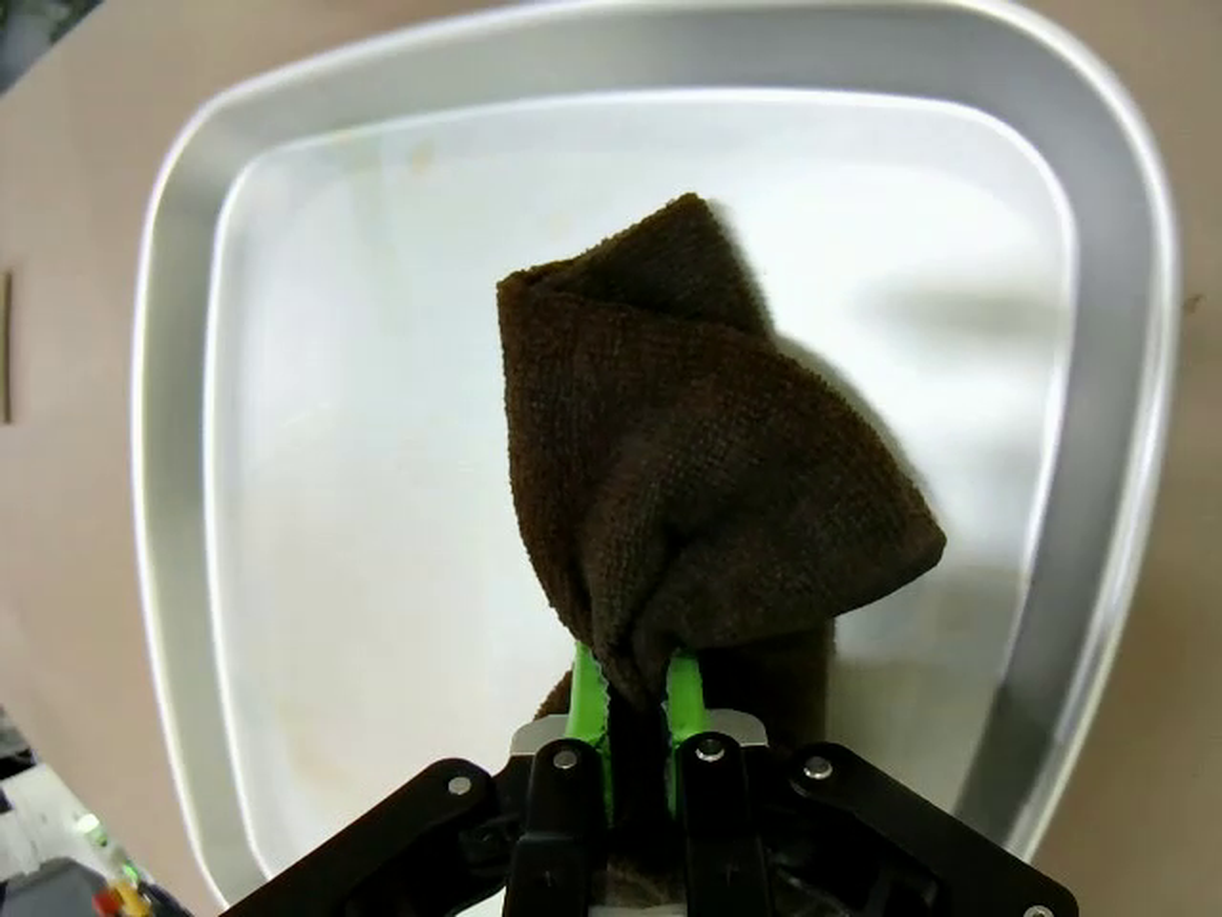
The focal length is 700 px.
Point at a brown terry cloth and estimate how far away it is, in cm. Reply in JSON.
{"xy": [711, 505], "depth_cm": 12.0}
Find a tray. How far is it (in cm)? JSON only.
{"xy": [936, 182], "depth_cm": 12.6}
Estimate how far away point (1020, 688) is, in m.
0.128
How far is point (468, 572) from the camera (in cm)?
18.9
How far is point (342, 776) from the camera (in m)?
0.228
